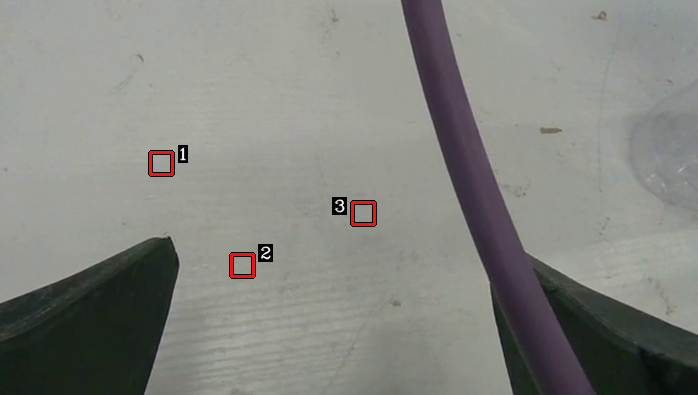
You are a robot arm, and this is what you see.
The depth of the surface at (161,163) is 22.3 centimetres.
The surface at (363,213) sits 23.2 centimetres from the camera.
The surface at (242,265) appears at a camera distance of 21.4 centimetres.
